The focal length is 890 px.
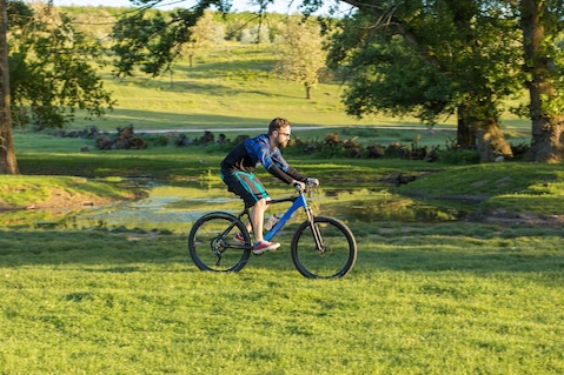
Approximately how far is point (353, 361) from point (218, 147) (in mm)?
41013

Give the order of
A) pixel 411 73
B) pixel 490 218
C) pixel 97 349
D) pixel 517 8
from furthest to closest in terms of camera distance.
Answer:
pixel 411 73
pixel 517 8
pixel 490 218
pixel 97 349

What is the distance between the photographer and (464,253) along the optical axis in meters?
13.1

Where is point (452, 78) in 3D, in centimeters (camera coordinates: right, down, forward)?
(556, -357, 2914)

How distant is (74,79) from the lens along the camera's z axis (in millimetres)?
33563

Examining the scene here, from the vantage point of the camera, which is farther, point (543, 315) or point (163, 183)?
point (163, 183)

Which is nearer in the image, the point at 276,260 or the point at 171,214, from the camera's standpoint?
the point at 276,260

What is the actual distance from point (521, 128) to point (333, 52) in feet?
131

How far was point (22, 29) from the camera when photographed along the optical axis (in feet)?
96.8

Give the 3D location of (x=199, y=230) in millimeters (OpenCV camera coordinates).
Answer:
(-1038, 549, 11255)

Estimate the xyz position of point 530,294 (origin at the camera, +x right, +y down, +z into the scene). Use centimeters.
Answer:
(257, 111, 926)

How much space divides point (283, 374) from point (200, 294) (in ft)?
10.7

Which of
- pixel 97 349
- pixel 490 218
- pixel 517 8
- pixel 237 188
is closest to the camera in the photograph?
pixel 97 349

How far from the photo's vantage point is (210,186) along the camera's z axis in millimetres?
30289

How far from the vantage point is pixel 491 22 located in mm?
29313

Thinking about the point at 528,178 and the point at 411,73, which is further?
the point at 411,73

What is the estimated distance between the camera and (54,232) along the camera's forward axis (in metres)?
16.9

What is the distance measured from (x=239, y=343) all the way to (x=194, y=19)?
24.3m

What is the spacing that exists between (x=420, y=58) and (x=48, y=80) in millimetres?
14124

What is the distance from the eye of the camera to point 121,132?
52.9 metres

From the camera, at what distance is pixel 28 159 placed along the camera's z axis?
39555 millimetres

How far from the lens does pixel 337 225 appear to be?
421 inches

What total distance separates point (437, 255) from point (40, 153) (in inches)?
1508
